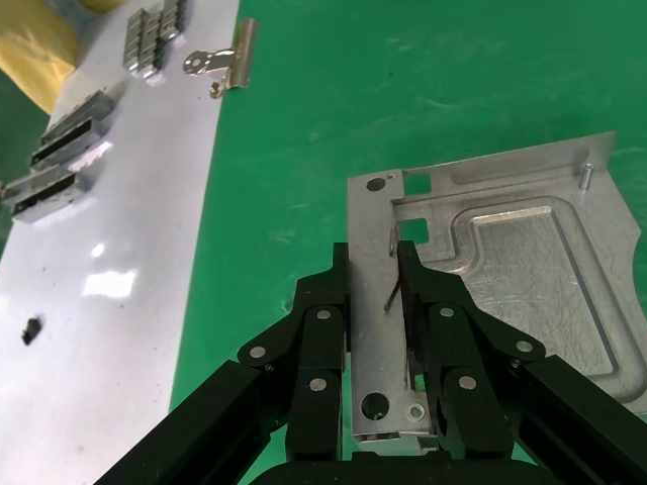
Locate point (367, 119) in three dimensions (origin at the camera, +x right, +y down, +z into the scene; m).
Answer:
(0.027, -0.076, 0.272)

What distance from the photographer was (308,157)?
0.923ft

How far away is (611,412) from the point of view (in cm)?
8.3

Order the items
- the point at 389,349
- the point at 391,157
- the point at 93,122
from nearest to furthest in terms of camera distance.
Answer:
the point at 389,349 < the point at 391,157 < the point at 93,122

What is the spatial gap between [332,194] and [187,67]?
7.31 inches

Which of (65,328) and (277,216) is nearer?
(277,216)

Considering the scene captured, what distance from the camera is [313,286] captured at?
13.8cm

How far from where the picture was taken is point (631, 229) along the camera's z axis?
0.167 metres

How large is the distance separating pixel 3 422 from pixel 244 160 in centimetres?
41.5

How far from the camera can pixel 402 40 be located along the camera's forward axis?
0.283 metres

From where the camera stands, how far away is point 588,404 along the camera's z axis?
0.279 ft

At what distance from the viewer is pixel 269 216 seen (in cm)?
27.8

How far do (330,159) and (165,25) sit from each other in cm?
46.1

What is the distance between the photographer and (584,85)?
21.5 centimetres

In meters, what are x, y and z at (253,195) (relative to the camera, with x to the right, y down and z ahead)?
(-0.046, -0.031, 0.290)

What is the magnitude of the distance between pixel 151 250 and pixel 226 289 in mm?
227

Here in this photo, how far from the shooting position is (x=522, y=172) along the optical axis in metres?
0.189

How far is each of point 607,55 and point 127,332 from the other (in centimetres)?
43.9

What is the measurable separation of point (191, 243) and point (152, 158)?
145mm

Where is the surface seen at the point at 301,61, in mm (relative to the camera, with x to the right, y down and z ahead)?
(-15, -131, 319)

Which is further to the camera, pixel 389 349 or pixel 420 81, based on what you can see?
pixel 420 81

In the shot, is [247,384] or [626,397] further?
[626,397]

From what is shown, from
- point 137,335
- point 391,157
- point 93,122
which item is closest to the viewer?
point 391,157
